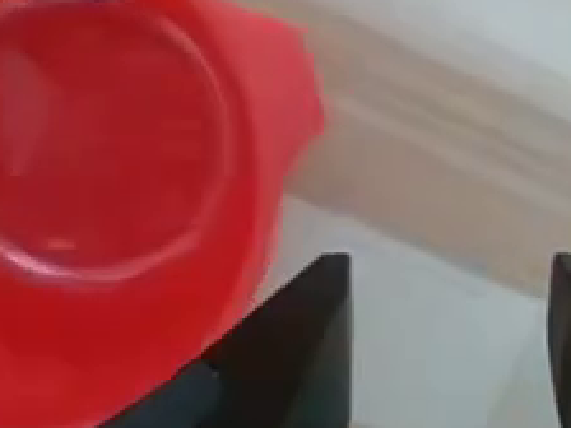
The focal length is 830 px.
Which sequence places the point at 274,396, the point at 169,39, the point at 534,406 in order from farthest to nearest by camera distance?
the point at 534,406
the point at 169,39
the point at 274,396

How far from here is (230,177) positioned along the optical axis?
0.510 feet

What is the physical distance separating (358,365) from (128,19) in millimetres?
82

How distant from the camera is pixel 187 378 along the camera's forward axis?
0.07 metres

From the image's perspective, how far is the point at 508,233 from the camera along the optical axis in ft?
0.54

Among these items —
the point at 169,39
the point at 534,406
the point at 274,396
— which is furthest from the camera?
the point at 534,406

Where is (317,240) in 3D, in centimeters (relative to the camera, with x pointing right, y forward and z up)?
(0.7, 16.7, -0.5)

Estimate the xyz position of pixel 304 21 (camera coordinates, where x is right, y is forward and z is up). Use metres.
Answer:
(0.004, 0.157, 0.037)

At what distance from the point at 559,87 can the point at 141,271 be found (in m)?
0.09

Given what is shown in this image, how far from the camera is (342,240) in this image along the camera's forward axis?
0.545 feet

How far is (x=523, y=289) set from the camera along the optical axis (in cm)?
16.7

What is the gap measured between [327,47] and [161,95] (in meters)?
0.03

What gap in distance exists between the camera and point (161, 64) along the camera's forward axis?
15.2cm

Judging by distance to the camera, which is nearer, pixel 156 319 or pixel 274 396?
pixel 274 396

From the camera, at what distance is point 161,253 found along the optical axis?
6.27 inches

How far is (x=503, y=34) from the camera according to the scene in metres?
0.15

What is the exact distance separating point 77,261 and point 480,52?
0.284 ft

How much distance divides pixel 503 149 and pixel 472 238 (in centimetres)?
1.9

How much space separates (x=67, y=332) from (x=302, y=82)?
0.06m

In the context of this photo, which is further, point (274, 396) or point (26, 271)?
point (26, 271)

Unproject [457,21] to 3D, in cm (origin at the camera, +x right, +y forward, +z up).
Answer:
(3.4, 15.5, 3.7)

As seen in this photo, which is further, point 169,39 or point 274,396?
point 169,39

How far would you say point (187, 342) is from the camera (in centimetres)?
14.3
